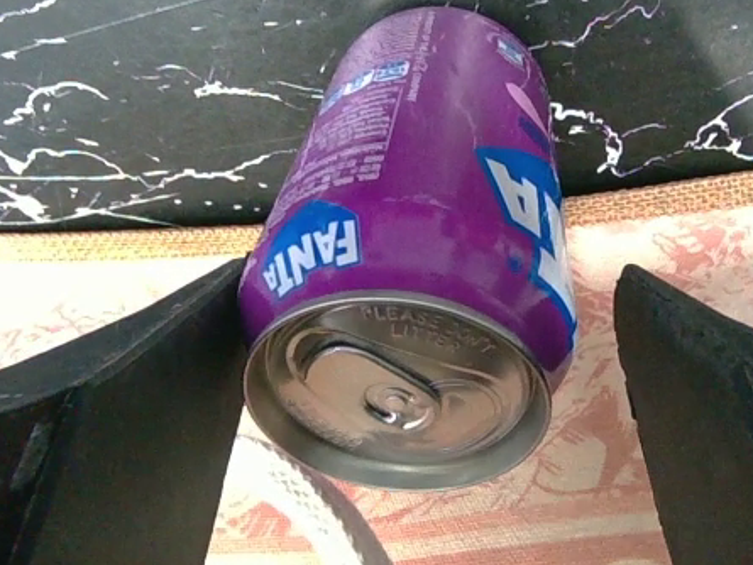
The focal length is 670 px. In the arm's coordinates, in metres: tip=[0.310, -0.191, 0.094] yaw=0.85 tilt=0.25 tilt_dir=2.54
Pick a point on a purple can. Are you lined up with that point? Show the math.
Purple can: pixel (406, 291)
Where the gripper would land: (436, 278)
Gap right in the picture ≈ -0.002 m
Gap up in the picture ≈ 0.031 m
Picture right, in the arm's axes = (cos(yaw), sin(yaw)) = (cos(0.85), sin(0.85)) = (0.660, 0.751)
Picture up, in the arm's axes = (-sin(yaw), cos(yaw)) = (-0.751, 0.660)
Move = gap right · picture right + gap up · picture up = -0.002 · (0.660, 0.751) + 0.031 · (-0.751, 0.660) = (-0.025, 0.019) m
Goal = tip + move = (0.310, -0.191) + (-0.025, 0.019) = (0.285, -0.172) m
Distance to move = √((-0.025)² + 0.019²) = 0.031 m
Lined up (within 0.02 m)? 0.031 ≥ 0.02, so no
